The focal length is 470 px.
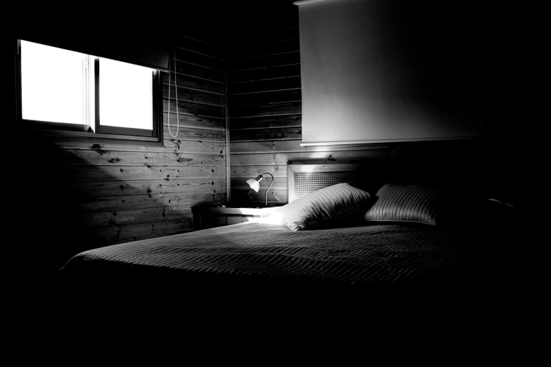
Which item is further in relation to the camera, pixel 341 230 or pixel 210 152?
pixel 210 152

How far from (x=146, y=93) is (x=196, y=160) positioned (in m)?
0.76

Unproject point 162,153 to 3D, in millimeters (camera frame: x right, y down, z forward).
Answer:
(-947, -250, 3967)

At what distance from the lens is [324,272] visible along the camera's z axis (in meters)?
1.72

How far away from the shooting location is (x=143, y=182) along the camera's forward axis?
381cm

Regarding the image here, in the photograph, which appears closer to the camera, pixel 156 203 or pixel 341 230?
pixel 341 230

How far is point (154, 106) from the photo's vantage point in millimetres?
3932

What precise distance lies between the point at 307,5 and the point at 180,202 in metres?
2.06

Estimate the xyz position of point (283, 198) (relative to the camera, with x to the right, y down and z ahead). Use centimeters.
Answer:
(8, 14, 443)

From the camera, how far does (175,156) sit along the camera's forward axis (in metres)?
4.11

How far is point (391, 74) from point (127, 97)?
6.96 feet

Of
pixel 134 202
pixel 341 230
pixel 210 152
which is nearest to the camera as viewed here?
pixel 341 230

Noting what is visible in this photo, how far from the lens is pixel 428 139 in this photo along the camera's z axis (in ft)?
12.1

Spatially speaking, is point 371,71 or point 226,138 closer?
point 371,71

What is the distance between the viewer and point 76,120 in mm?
3381

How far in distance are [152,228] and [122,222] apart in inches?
12.1

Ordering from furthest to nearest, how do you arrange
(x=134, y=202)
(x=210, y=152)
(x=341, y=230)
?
(x=210, y=152), (x=134, y=202), (x=341, y=230)

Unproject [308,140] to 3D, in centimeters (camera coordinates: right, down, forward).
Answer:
(29, -38, 422)

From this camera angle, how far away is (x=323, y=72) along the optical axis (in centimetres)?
412

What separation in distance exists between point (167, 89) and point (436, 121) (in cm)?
221

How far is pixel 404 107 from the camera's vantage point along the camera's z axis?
3.79 metres

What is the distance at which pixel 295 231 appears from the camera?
2943 mm

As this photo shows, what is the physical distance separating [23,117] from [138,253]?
1.51m
